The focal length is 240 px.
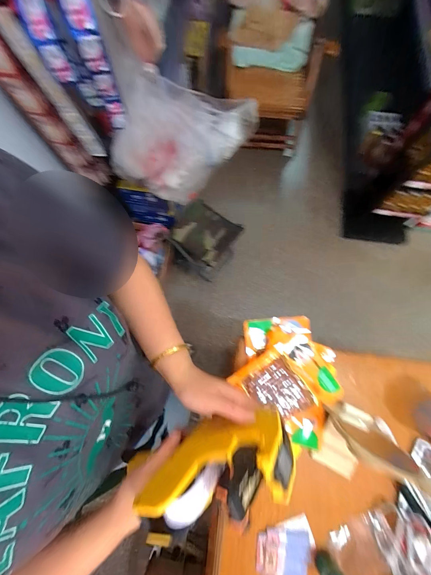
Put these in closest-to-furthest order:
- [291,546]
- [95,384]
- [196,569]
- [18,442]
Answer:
[18,442] → [95,384] → [291,546] → [196,569]

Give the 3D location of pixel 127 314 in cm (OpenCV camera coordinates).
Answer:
(-13.0, 3.9, 34.7)

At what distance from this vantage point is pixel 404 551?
46.1cm

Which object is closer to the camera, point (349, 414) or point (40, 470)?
point (40, 470)

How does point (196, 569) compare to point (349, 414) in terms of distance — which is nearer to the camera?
point (349, 414)

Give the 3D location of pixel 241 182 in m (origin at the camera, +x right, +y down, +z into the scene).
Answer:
(0.170, -0.696, 1.566)

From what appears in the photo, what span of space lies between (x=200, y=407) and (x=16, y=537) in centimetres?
18.2

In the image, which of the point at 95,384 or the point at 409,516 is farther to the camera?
the point at 409,516

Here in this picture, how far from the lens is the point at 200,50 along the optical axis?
1.026 meters

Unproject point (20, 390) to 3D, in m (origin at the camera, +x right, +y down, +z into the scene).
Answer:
(-0.149, 0.079, 0.181)

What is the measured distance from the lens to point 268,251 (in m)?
1.400

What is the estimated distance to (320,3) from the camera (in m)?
1.120

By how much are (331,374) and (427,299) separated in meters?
1.972

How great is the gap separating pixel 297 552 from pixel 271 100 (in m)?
1.669

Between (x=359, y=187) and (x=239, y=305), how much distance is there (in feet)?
3.180

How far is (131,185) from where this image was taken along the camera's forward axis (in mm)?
928

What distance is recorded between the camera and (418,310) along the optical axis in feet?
6.410

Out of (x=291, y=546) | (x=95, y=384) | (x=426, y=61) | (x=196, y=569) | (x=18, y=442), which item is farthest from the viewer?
(x=426, y=61)

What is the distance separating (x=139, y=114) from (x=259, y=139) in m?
1.044

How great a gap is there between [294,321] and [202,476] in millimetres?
416

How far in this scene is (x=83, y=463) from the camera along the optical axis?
227 mm

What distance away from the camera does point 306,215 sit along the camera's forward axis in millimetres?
1514

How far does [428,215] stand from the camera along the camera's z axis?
1.281m
